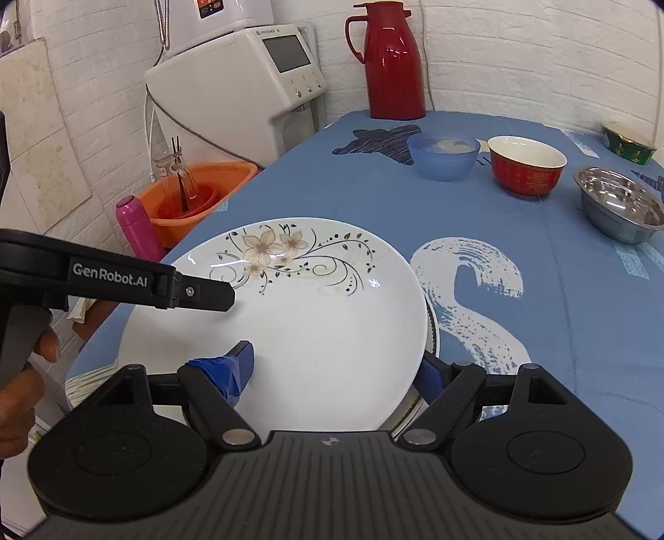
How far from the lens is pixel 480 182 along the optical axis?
1.195 ft

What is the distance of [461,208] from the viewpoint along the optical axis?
32.3 centimetres

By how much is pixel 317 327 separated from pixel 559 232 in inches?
11.06

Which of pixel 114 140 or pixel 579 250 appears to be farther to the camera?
pixel 114 140

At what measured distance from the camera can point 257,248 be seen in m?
0.203

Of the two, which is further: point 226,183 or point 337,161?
point 226,183

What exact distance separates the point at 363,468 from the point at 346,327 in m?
0.114

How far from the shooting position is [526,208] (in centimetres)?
30.6

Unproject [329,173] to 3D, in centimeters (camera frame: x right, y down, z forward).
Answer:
(-0.4, -14.4, 44.0)

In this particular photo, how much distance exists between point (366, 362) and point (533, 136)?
0.634m

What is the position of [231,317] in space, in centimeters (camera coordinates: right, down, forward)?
(-6.0, 2.8, 17.7)

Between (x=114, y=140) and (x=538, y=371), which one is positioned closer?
(x=538, y=371)

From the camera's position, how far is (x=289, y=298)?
0.184 metres

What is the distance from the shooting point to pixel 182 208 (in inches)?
28.52

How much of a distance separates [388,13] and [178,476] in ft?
2.527

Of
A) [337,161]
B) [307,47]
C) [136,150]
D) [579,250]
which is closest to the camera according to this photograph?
[579,250]

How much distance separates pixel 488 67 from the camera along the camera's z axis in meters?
0.560

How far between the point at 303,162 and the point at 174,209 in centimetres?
43.2

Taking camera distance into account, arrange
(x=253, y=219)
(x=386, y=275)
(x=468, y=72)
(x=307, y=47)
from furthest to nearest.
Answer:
(x=307, y=47), (x=468, y=72), (x=253, y=219), (x=386, y=275)

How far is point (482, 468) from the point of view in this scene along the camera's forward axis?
4.4 centimetres

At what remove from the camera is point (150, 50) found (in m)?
0.682

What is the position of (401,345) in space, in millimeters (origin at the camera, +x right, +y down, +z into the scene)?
(30, 33, 130)

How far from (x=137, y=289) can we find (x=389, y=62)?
68.8cm
